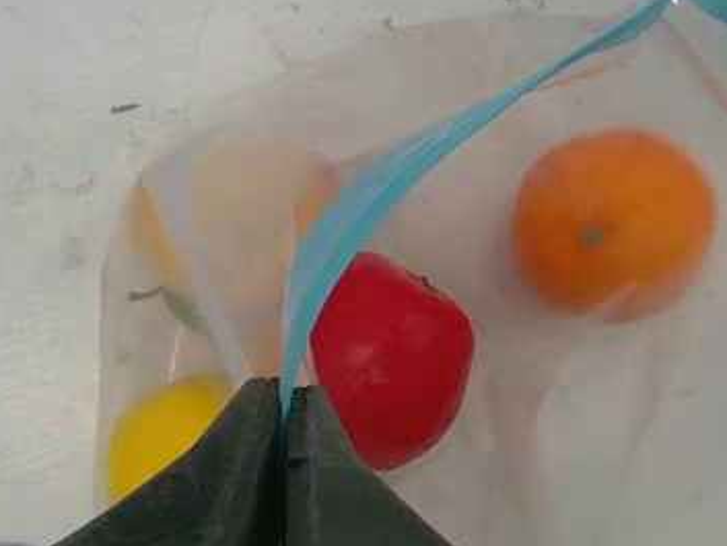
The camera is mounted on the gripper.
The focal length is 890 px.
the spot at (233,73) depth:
15.8 inches.
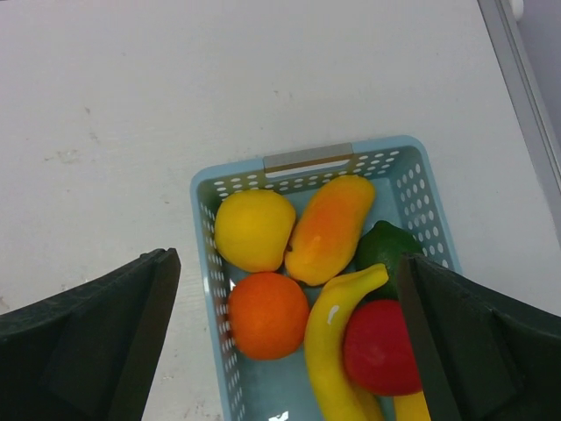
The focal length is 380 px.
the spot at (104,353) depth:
3.7 inches.
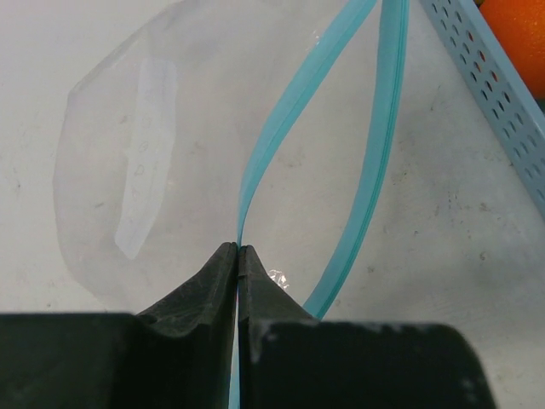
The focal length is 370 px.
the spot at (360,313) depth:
11.3 inches.
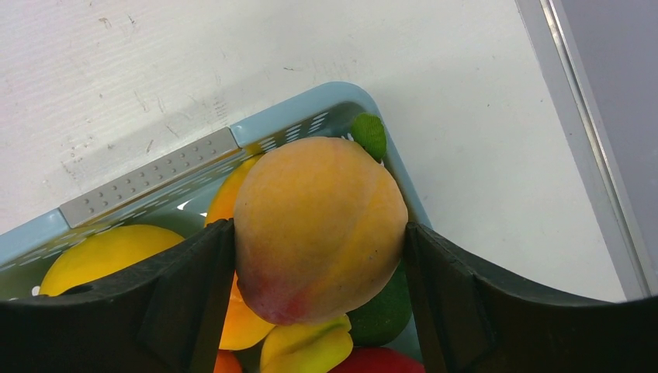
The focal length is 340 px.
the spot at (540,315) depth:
2.2 inches.
